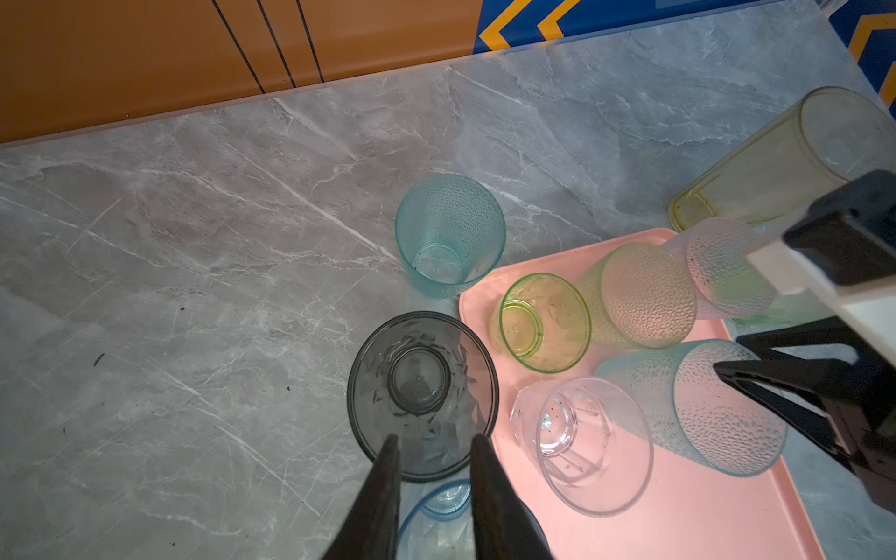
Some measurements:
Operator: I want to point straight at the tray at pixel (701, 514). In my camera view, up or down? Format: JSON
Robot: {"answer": "down"}
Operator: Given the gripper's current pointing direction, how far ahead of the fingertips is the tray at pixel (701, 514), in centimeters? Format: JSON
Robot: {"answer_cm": 10.5}
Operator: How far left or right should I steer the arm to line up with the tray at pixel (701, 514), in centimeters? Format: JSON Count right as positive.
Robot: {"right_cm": 24.8}
